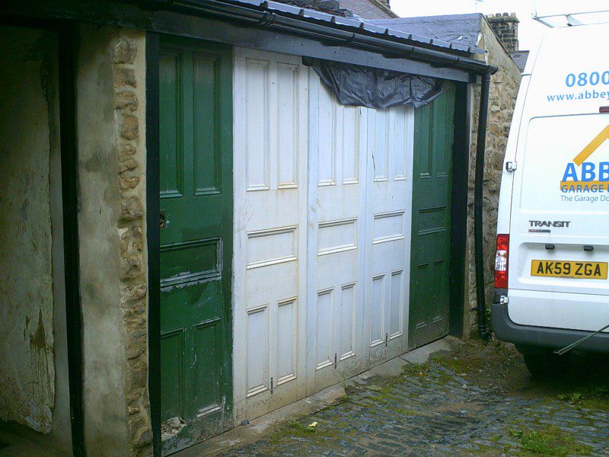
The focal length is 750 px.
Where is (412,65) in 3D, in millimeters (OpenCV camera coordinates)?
(981, -1470, 6742)

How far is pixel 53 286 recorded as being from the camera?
14.9ft

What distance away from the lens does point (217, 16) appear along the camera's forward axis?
4.51 metres

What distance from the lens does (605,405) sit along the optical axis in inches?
233

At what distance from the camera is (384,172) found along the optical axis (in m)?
6.75

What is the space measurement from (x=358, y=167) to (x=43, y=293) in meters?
2.87

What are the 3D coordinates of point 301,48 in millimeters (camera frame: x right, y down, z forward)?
(-19, -1306, 5406)

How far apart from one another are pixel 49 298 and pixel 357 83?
3064 millimetres

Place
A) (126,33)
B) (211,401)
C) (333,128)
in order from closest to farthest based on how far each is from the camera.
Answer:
(126,33) < (211,401) < (333,128)

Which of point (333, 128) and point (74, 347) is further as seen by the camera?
point (333, 128)

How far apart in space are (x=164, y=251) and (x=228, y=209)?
0.63 meters

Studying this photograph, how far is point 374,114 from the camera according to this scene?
6520 millimetres

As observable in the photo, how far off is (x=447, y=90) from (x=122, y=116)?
444cm

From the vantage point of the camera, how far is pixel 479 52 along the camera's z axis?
7621mm

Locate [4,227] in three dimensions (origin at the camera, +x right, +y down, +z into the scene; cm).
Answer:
(-194, -1, 480)

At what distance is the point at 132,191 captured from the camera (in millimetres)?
4188

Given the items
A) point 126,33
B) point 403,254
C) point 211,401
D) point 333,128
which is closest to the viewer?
point 126,33

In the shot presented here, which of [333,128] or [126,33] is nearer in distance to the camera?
[126,33]

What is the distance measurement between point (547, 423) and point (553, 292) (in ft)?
3.42

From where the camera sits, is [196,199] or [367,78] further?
[367,78]

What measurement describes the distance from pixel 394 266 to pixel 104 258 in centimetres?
341

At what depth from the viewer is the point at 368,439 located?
5.22 metres

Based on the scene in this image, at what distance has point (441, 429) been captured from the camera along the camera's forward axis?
18.0 feet
